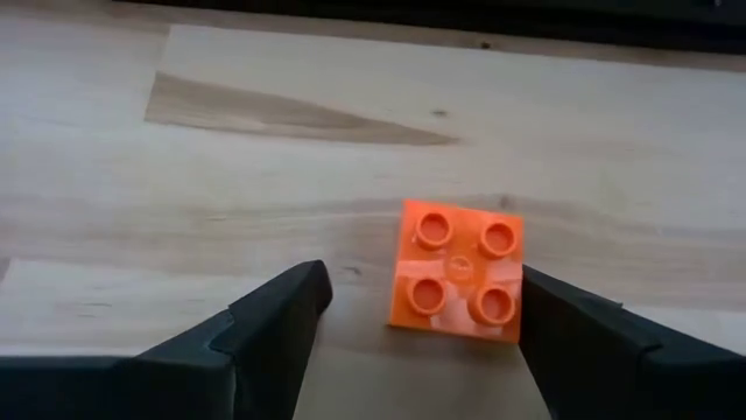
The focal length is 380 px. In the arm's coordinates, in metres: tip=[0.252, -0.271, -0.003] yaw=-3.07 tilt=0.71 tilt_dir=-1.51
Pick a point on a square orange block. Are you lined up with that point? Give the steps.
Square orange block: at (458, 271)
Spot straight below the gripper: (417, 275)
Gap right in the picture: about 0.009 m
Gap up in the picture: about -0.002 m
Picture right, in the arm's axes = (cos(yaw), sin(yaw)) = (cos(-3.07), sin(-3.07)) = (-0.997, -0.072)
Picture up, in the arm's axes = (-sin(yaw), cos(yaw)) = (0.072, -0.997)
Move = gap right * picture right + gap up * picture up = 0.009 * (-0.997, -0.072) + (-0.002) * (0.072, -0.997) = (-0.009, 0.001) m
Target = tip + move = (0.252, -0.271) + (-0.009, 0.001) = (0.243, -0.270) m
Distance to move = sqrt((-0.009)^2 + 0.001^2) = 0.009 m
Lined up (within 0.02 m)? 0.009 < 0.02, so yes
